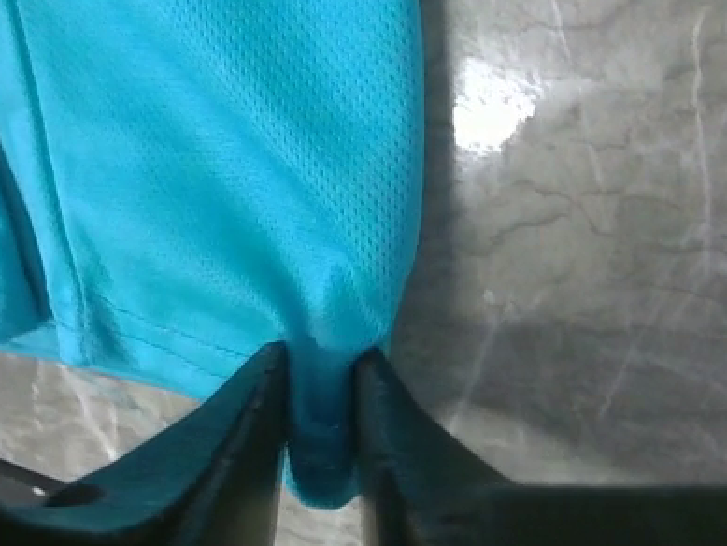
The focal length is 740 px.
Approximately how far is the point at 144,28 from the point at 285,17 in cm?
3.2

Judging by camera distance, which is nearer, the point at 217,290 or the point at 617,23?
the point at 617,23

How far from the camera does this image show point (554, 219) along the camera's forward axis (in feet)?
0.41

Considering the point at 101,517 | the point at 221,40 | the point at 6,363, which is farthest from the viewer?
the point at 6,363

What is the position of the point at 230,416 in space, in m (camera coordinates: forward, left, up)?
(0.103, 0.019, -0.020)

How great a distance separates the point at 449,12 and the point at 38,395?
18.9 centimetres

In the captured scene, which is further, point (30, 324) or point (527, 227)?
point (30, 324)

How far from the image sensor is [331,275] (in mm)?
135

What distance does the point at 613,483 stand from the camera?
142 mm

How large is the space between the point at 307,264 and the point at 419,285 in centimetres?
2.2

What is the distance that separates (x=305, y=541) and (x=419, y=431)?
11.7cm

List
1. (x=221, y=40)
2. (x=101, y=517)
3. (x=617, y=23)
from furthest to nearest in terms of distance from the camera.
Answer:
(x=221, y=40), (x=617, y=23), (x=101, y=517)

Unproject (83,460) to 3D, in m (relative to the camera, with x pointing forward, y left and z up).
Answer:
(0.241, 0.093, -0.062)

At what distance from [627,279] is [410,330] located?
4.5cm

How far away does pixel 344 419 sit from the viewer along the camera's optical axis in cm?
14.2

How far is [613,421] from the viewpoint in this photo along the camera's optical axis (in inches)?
5.35

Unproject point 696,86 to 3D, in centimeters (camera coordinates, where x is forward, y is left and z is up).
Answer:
(10.6, -4.7, 2.7)

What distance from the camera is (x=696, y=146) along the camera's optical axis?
0.357ft

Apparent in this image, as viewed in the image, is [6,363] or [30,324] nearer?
[30,324]

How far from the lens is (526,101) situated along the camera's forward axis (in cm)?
11.8

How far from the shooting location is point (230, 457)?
0.296 feet

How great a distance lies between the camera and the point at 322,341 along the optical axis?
0.458ft

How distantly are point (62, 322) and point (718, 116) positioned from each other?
0.15 meters
